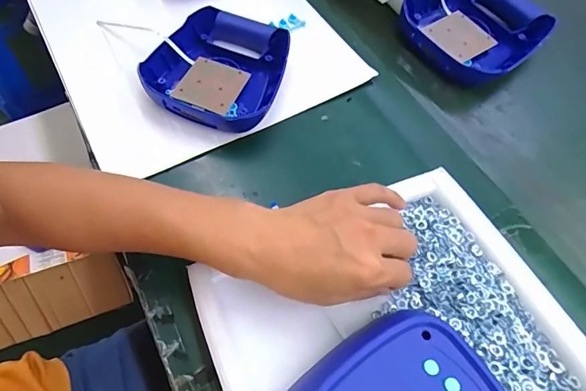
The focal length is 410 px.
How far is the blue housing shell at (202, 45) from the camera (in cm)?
54.0
